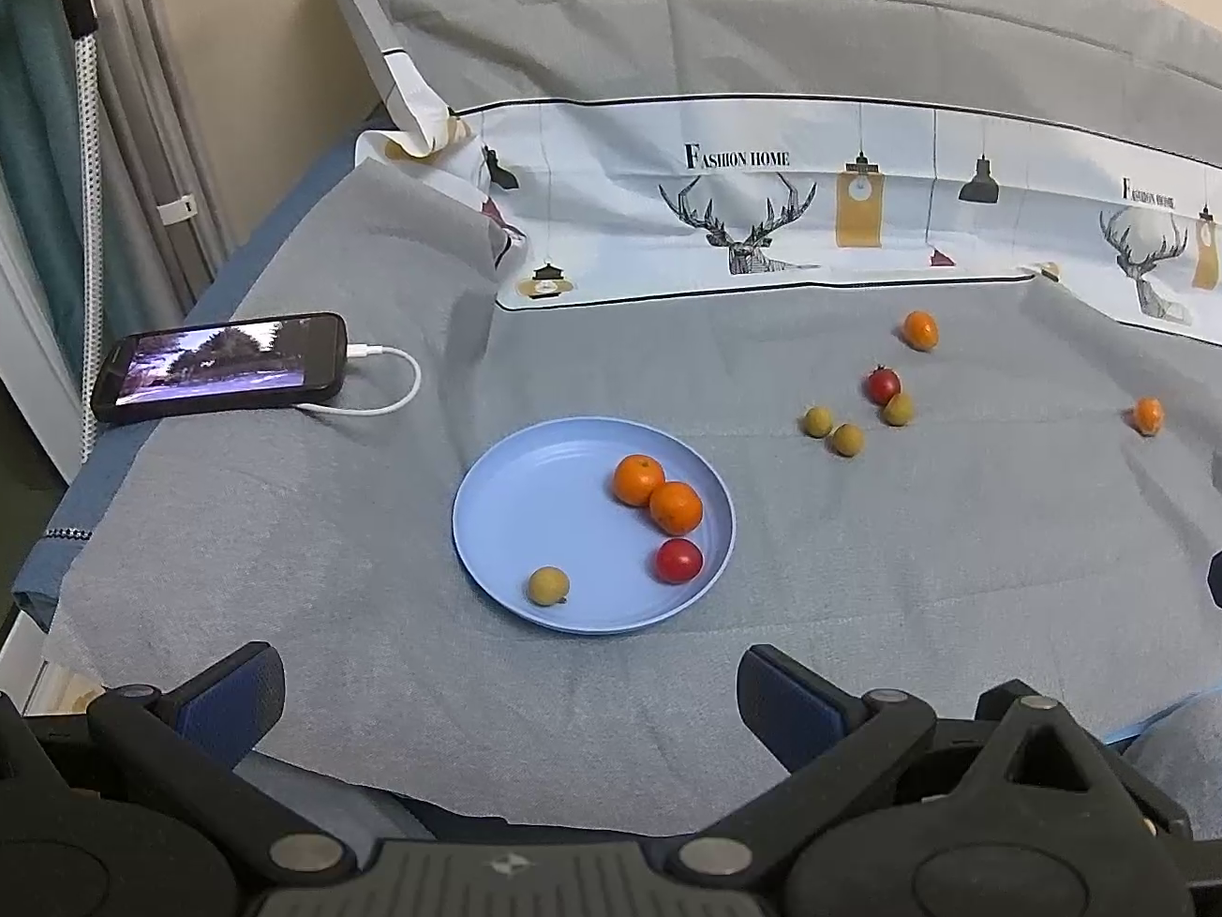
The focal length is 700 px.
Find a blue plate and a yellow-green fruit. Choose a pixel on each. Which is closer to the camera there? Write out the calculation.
Blue plate: at (537, 503), depth ≈ 51.3 cm
Yellow-green fruit: at (547, 589), depth ≈ 44.3 cm
Depths: 44.3 < 51.3
Closer: yellow-green fruit
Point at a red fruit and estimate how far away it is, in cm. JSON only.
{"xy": [678, 559], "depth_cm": 44.8}
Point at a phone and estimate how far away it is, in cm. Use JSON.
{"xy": [282, 360], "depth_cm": 39.6}
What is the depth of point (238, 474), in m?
0.353
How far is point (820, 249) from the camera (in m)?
0.739
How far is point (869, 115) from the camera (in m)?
0.641
